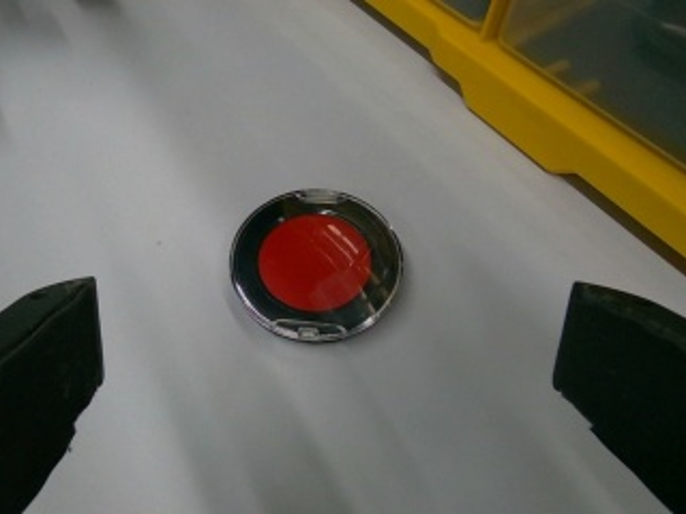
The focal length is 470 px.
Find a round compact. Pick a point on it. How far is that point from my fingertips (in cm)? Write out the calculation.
Where the fingertips would meet: pixel (316, 284), depth ≈ 11.2 cm
Round compact: pixel (316, 258), depth ≈ 17.1 cm
Ahead = object depth − fingertip depth = 17.1 − 11.2 = 5.9 cm
Right of the fingertips ≈ 0.4 cm
Down from the fingertips ≈ -0.6 cm
Total distance = √(ahead² + right² + down²) = √(5.9² + 0.4² + (-0.6)²) = 5.9 cm
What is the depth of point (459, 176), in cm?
19.6
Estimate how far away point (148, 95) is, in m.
0.23
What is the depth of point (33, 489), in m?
0.07
